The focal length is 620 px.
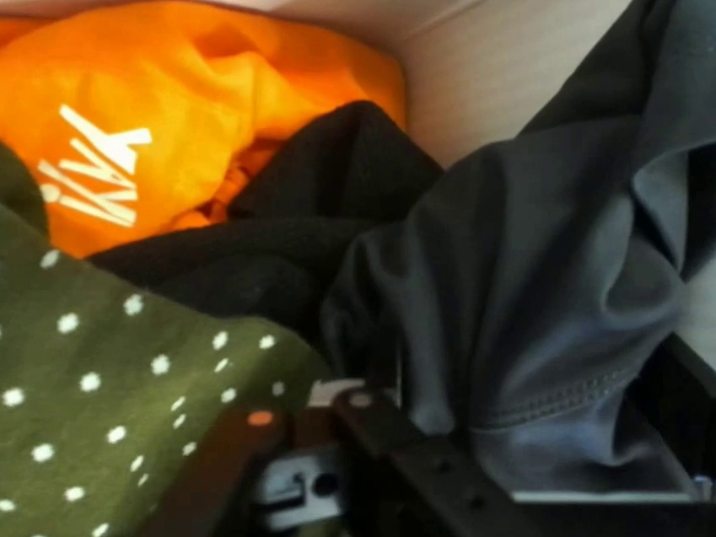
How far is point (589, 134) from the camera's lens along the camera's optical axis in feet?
0.43

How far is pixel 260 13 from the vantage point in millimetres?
196

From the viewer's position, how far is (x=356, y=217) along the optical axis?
18.0 cm

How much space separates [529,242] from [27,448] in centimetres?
11.5

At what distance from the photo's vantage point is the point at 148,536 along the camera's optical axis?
88mm

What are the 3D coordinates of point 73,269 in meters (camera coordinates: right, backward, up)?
(-0.061, -0.140, 0.000)

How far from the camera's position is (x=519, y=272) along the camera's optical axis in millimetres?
134

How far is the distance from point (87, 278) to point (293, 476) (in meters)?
0.07

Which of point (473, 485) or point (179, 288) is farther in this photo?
point (179, 288)

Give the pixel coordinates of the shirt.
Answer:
[516, 277]

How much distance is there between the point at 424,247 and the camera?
0.491 ft

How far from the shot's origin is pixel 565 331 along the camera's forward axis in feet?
0.41

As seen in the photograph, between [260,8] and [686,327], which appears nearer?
[686,327]

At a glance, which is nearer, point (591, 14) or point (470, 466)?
point (470, 466)

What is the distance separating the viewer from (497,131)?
0.624 ft

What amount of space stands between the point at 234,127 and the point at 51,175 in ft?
0.16

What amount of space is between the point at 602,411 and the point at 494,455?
0.085 ft

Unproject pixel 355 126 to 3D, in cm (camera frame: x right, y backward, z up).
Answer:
(-0.1, -18.8, 4.3)
